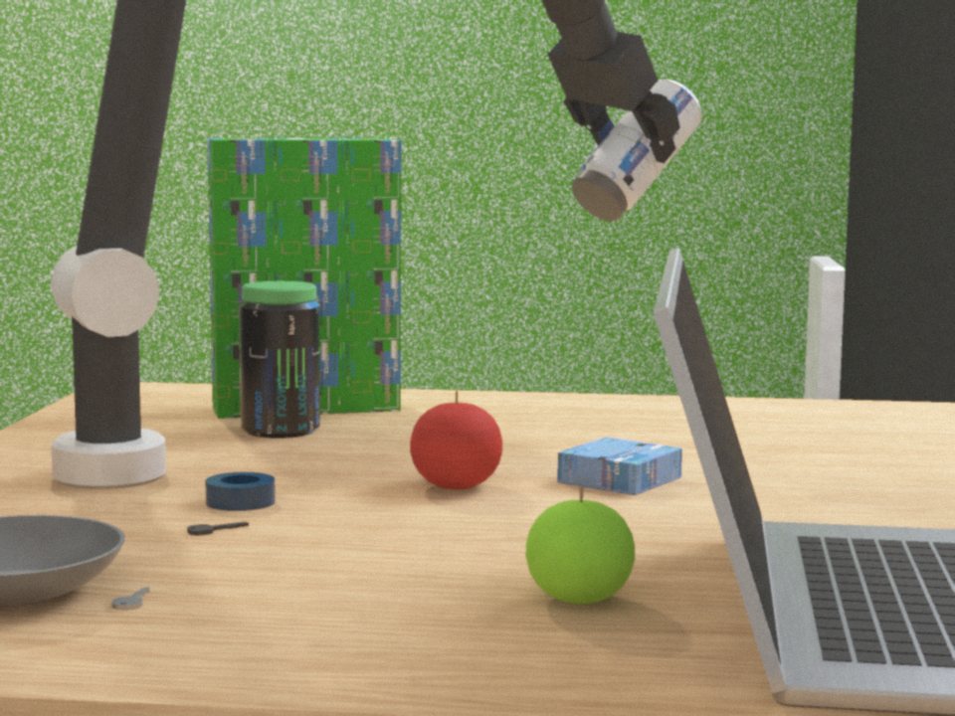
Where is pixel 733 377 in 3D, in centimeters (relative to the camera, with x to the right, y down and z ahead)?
(80.0, 6.1, 499.5)

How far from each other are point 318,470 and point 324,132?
3082 millimetres

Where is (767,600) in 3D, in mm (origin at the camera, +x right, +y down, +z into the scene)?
(167, 140, 923)

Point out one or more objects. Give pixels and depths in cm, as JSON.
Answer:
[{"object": "box", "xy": [316, 240], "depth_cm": 162.6}, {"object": "key", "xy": [212, 528], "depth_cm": 119.6}]

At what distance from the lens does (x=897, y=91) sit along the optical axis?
15.723ft

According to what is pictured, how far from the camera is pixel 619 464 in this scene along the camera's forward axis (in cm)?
132.8

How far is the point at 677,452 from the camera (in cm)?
137.7

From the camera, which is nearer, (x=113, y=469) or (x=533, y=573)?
(x=533, y=573)

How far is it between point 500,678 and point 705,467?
0.563ft

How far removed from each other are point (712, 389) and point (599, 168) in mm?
533

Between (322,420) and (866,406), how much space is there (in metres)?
0.587

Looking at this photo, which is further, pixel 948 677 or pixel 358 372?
pixel 358 372

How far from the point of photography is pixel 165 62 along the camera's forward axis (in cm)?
131.9

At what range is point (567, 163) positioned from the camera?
15.335 feet

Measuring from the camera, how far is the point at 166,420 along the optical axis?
1620 millimetres

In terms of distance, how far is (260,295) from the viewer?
4.969 ft

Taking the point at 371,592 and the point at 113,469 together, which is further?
the point at 113,469

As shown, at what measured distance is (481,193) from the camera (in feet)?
15.051
